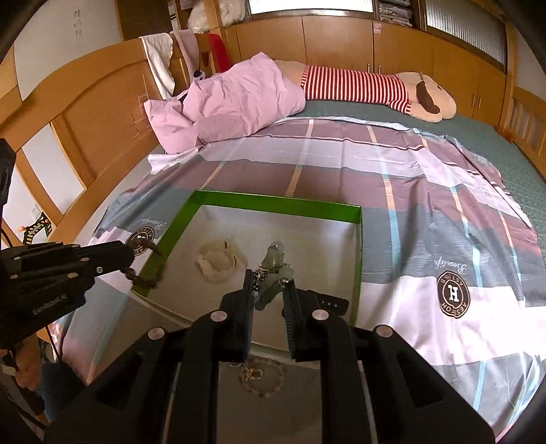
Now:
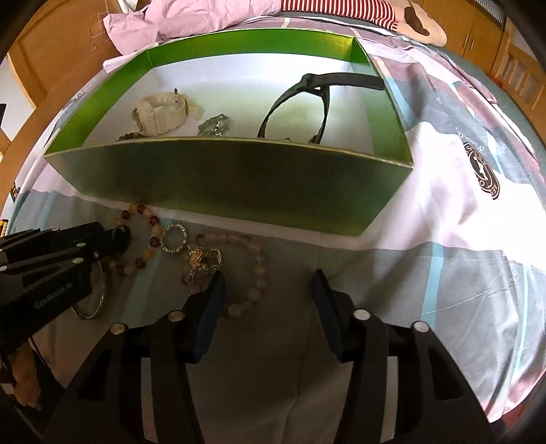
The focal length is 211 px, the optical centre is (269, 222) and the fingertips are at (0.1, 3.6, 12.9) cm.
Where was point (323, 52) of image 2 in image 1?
[335, 216]
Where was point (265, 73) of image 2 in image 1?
[291, 226]
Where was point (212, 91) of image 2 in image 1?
[252, 239]
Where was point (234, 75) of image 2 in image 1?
[268, 224]
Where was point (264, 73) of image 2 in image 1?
[290, 227]
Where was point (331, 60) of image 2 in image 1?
[342, 222]
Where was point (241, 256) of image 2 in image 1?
[273, 372]
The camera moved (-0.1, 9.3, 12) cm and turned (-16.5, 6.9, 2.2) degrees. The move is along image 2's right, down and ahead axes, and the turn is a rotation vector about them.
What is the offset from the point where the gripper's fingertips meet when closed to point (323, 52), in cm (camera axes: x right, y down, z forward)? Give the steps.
In image 1: (335, 216)
Lens distortion: too large to triangulate
Depth by eye ≈ 17.3 cm
Right of the camera ≈ 6.0 cm
Down from the camera ≈ -19.0 cm
Offset = (right, down, depth) - fingertips = (6.0, -19.0, 17.3) - (0.1, 3.6, 12.9) = (5.9, -22.6, 4.4) cm
Between the fingers? no
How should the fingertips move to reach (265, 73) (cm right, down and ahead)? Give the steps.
In image 1: (291, 226)
Lens distortion: too large to triangulate
Depth by eye ≈ 21.0 cm
Right of the camera ≈ -0.6 cm
Down from the camera ≈ -18.1 cm
Offset = (right, down, depth) - fingertips = (-0.6, -18.1, 21.0) - (0.1, 3.6, 12.9) = (-0.7, -21.7, 8.1) cm
Between the fingers? no
